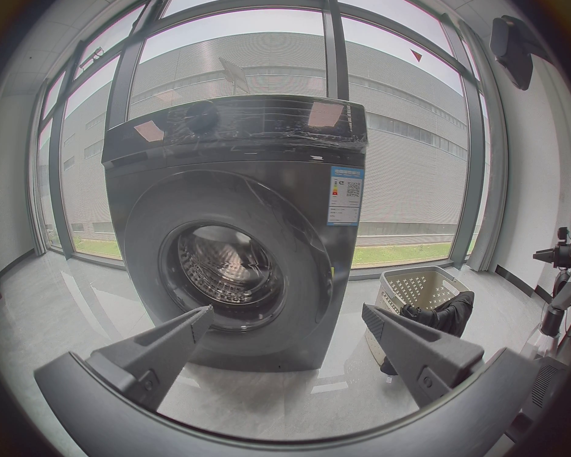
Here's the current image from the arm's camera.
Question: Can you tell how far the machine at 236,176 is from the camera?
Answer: 25.4 centimetres

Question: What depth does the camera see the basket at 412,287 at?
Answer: 59.4 centimetres

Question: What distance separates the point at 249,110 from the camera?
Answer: 22.2 centimetres

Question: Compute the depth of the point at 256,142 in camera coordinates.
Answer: 23.4 centimetres

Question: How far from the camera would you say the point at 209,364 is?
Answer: 45.1 centimetres

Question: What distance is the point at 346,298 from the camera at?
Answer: 89.8 centimetres

